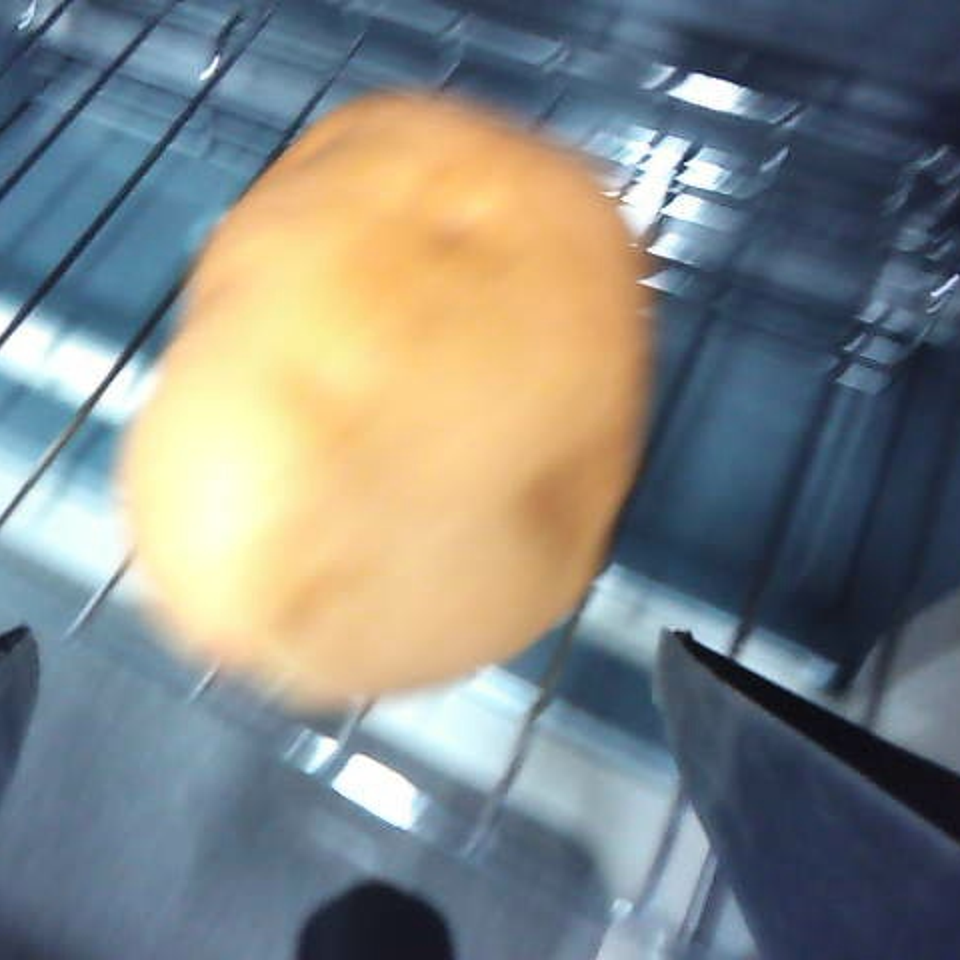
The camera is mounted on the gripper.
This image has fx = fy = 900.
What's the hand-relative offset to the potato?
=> 0.3 centimeters right; 3.6 centimeters up; 0.9 centimeters back
